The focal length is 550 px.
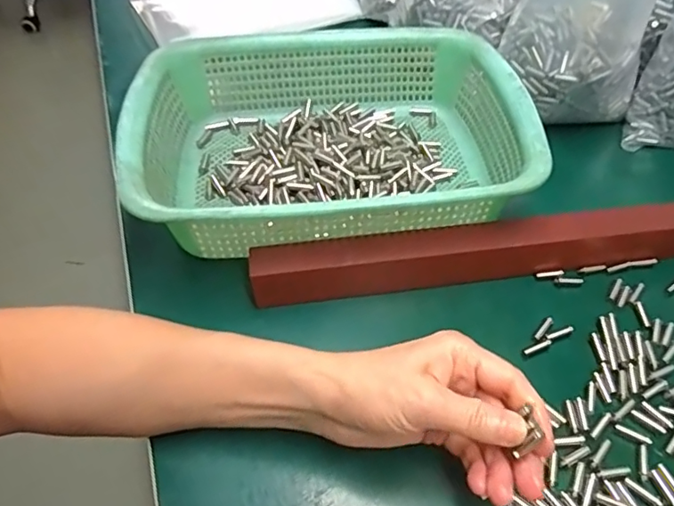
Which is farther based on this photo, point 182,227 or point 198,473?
point 182,227

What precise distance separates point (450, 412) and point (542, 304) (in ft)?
0.527

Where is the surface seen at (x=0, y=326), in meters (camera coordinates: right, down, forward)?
(-0.191, 0.042, 0.325)

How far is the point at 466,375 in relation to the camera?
0.280 m

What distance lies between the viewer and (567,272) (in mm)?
402

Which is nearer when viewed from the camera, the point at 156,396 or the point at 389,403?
the point at 389,403

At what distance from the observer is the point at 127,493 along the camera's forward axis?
1.720 feet

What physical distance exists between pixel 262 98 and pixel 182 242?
191 millimetres

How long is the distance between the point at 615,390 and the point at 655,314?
7.6 centimetres

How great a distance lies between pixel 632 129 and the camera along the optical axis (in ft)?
1.653

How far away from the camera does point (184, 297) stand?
0.417 meters

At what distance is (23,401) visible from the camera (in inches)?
12.45

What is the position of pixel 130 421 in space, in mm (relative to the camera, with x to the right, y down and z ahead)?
(-115, 95, 315)

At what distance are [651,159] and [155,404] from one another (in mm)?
478

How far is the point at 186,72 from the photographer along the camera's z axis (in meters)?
0.479

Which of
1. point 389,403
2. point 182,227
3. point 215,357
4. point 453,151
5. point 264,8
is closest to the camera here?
point 389,403

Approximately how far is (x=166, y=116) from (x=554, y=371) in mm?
357

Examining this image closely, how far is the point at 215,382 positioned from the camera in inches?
11.52

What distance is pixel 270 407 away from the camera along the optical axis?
0.297 m

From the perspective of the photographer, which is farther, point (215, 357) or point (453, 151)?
point (453, 151)

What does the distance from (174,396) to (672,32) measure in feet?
1.664

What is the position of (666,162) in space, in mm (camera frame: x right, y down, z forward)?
(312, -86, 496)

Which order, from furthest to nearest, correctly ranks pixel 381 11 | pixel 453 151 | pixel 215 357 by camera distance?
pixel 381 11, pixel 453 151, pixel 215 357
